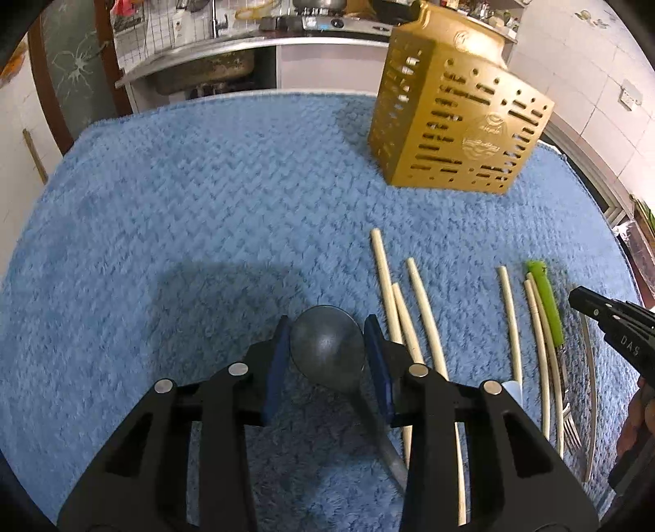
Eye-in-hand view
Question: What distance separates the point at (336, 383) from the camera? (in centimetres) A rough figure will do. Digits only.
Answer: 11

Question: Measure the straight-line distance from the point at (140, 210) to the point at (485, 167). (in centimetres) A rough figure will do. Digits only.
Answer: 31

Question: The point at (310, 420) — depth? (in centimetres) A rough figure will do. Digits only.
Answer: 11

